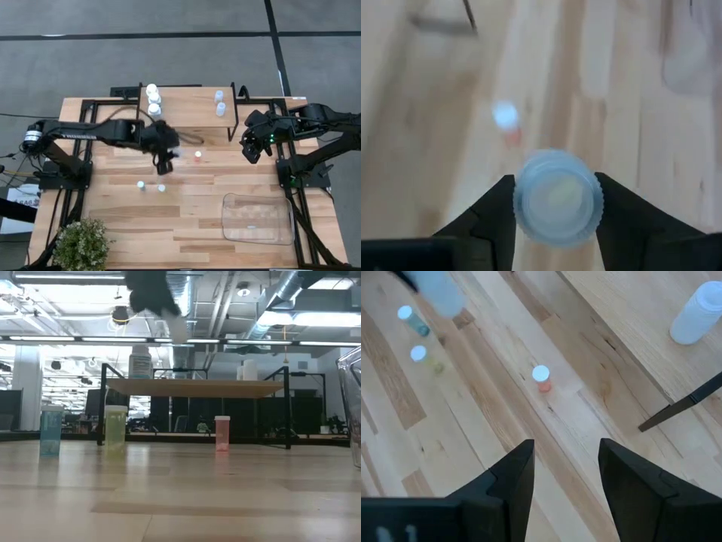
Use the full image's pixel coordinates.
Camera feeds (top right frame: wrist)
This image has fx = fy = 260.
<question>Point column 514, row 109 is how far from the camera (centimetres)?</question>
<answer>28.1 centimetres, roughly.</answer>
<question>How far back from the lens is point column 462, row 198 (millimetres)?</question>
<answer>That's 310 millimetres.</answer>
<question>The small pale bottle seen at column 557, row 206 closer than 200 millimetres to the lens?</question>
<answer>Yep</answer>
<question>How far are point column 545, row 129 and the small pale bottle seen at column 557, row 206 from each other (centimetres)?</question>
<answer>approx 25.5 centimetres</answer>
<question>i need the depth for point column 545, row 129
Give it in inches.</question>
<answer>I'd say 13.4 inches.</answer>
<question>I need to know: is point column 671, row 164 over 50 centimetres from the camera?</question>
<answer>Nope</answer>
